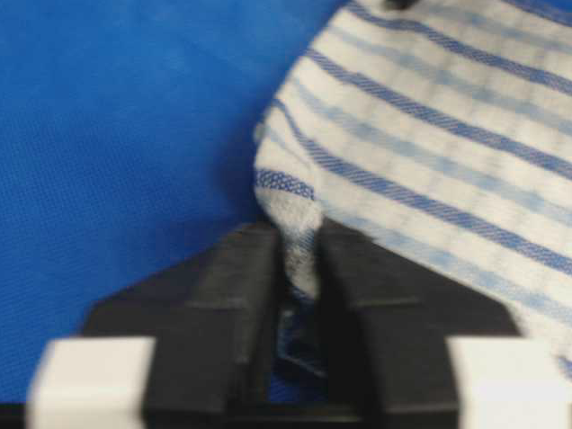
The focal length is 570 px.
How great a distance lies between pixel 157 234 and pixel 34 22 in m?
0.089

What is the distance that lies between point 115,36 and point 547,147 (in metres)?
0.140

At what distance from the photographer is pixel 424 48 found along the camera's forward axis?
0.187 m

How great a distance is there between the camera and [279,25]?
0.604 feet

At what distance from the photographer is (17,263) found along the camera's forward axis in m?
0.155

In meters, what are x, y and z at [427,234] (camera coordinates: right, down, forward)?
(0.041, 0.006, 0.165)

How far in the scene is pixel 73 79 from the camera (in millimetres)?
178

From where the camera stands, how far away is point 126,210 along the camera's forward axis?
160 mm

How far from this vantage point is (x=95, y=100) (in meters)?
0.175

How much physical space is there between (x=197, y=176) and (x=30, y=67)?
0.069m

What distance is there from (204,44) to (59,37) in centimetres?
4.8

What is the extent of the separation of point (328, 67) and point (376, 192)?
0.144 ft

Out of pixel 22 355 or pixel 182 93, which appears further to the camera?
pixel 182 93

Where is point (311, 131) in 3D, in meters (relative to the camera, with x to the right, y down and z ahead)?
(0.008, -0.025, 0.175)

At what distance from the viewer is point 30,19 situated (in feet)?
0.615

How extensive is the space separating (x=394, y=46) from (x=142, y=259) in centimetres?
10.5

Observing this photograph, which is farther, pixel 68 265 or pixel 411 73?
pixel 411 73

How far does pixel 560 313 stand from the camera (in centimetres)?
15.9

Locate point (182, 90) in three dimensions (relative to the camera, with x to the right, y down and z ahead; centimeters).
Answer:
(-3.2, -3.8, 17.5)

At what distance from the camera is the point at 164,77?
6.97 inches

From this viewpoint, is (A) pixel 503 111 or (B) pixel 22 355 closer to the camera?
(B) pixel 22 355
